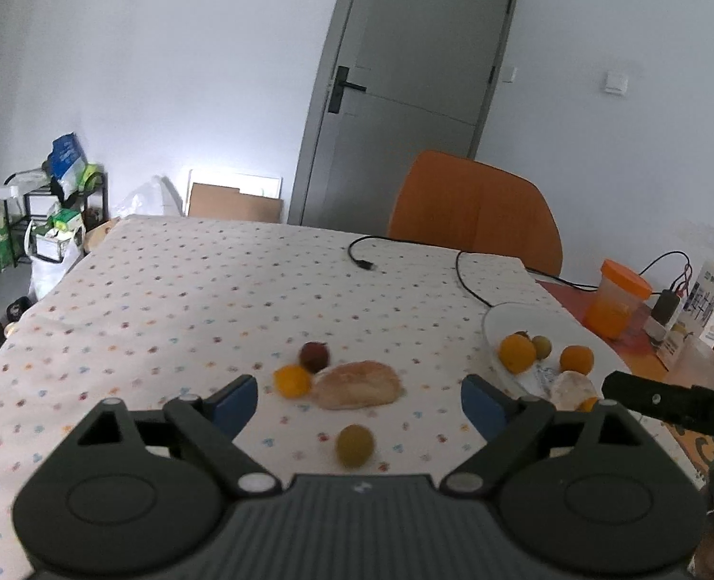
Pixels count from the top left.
I'd like the distance from the camera to the surface at (x=472, y=98). Give it in m. Digits only.
1.58
Let me know the depth of the surface at (x=620, y=386). Give it in m. Digits only.
0.16
Tell me the distance from the camera to the surface at (x=297, y=203). Give it in m. Digits only.
1.72
Estimate, in the real 3D scene, the distance from the surface at (x=559, y=253) to the surface at (x=620, y=386). Give it in m. Digits only.
0.74
How far does the camera sit from the surface at (x=317, y=203) (m)? Digits only.
1.74
